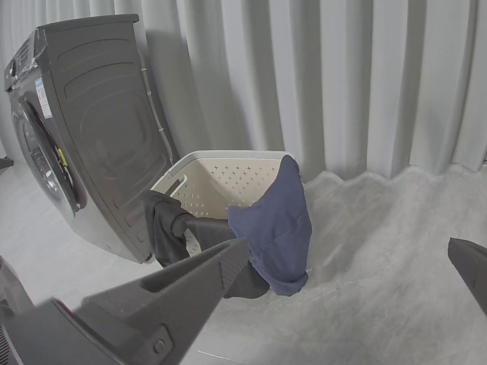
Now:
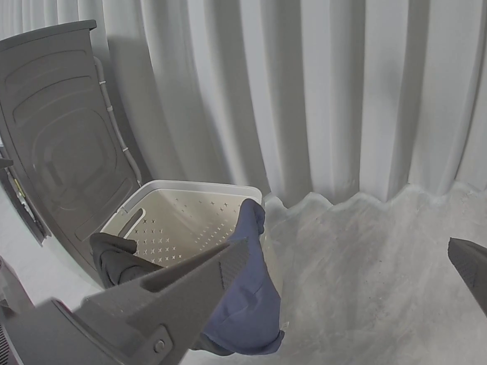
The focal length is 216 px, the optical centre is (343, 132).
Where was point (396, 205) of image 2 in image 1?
[399, 182]
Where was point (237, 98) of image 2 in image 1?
[265, 86]
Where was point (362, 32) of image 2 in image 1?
[370, 33]
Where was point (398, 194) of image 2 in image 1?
[400, 173]
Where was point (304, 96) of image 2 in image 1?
[322, 85]
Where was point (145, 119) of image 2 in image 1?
[177, 104]
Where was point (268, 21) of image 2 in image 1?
[295, 22]
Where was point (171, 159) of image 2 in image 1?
[201, 140]
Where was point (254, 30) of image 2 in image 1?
[283, 30]
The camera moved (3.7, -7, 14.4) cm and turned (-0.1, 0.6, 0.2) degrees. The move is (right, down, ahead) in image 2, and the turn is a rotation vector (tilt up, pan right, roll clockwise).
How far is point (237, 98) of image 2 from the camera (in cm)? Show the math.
In image 1: (265, 86)
Lens distortion: too large to triangulate
Depth ≈ 68.2 cm
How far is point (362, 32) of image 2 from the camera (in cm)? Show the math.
In image 1: (370, 33)
Lens distortion: too large to triangulate
Depth ≈ 64.7 cm
